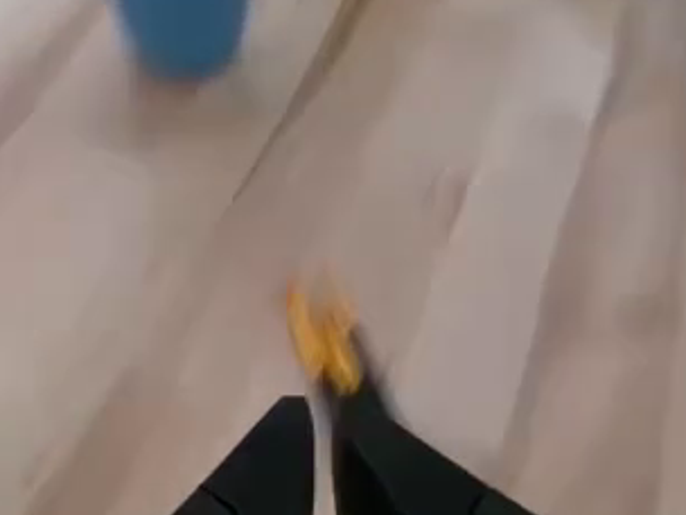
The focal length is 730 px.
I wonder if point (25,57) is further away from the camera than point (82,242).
yes

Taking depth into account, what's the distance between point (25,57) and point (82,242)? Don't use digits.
thirteen centimetres

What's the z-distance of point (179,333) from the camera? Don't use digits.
twenty-seven centimetres

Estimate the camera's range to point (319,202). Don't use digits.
thirty-two centimetres

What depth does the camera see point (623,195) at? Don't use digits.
thirty-four centimetres

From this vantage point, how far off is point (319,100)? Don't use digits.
thirty-six centimetres

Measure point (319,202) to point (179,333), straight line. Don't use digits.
nine centimetres

